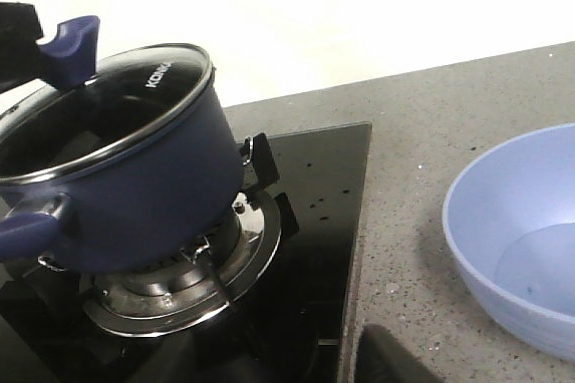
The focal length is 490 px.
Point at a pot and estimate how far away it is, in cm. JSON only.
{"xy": [112, 169], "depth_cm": 26.7}
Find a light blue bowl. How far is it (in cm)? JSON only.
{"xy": [519, 211], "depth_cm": 31.7}
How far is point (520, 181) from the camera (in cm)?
31.1
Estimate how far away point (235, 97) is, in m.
0.619
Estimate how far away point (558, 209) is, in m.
0.312
